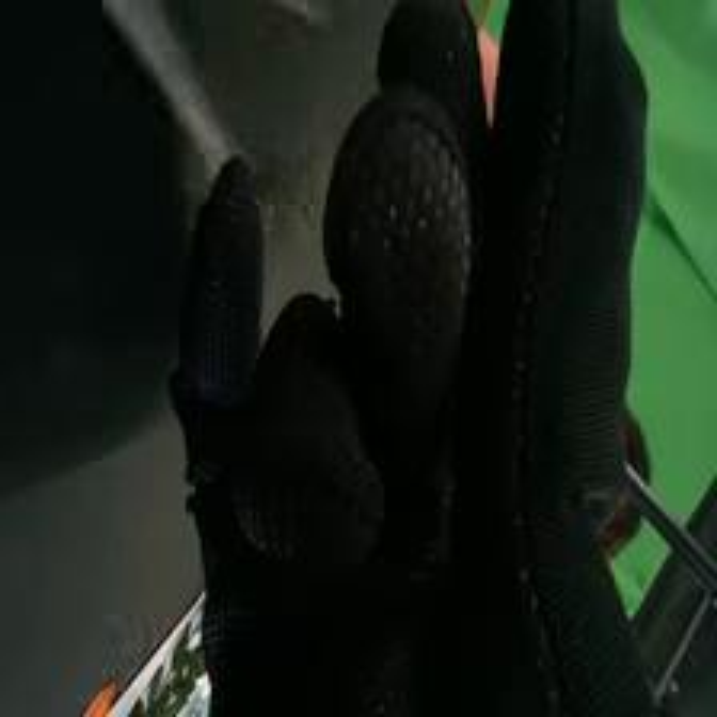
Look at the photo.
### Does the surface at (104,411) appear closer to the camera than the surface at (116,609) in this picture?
yes

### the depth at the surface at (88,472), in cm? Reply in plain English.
The surface at (88,472) sits about 12.4 centimeters away.

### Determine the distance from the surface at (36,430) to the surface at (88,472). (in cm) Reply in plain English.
About 1.9 centimeters apart.

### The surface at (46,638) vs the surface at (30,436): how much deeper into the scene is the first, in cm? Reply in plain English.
Something like 2.1 centimeters.

